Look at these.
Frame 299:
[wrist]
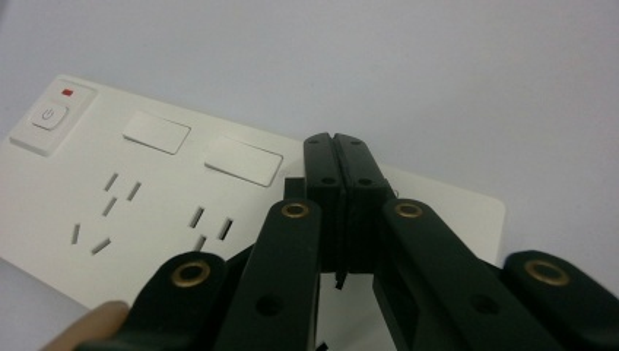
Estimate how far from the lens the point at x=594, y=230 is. 12.1 cm
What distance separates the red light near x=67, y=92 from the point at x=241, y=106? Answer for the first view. 8.4 cm
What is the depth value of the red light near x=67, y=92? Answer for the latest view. 15.5 cm
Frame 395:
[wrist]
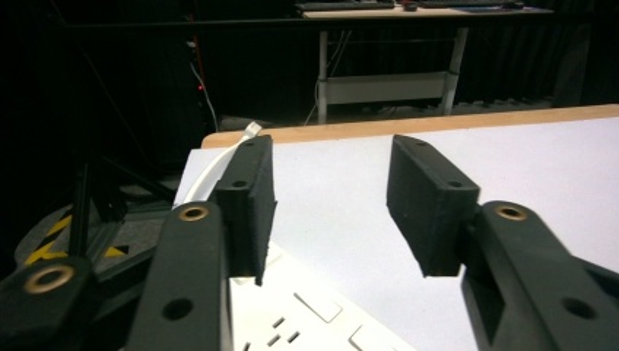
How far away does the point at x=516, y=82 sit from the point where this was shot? 239.5 cm
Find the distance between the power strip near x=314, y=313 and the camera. 19.0 cm
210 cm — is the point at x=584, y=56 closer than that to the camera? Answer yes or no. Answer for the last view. yes
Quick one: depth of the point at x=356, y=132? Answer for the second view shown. 52.9 cm
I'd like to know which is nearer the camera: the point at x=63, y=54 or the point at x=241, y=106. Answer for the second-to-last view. the point at x=241, y=106
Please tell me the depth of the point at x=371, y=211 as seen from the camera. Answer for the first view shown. 8.6 cm
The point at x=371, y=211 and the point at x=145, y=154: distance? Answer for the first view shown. 10.0 cm
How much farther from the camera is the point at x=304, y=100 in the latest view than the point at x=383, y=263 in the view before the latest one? 190.5 cm
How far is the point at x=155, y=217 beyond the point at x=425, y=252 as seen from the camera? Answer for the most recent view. 132.2 cm
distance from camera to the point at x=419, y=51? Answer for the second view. 205.4 cm
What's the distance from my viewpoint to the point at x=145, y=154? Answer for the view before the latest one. 13.3 cm
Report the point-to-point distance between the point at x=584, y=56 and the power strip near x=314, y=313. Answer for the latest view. 175.6 cm
